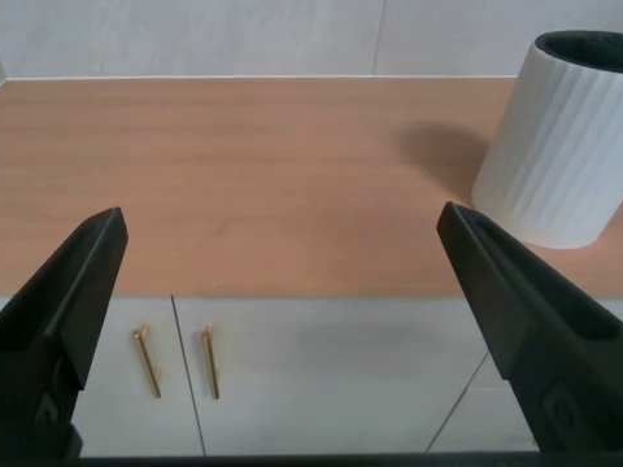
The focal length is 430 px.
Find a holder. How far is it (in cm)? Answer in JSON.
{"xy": [573, 143], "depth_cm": 42.0}
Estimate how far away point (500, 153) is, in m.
0.486
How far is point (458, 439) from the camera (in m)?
0.800
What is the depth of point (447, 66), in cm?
89.1
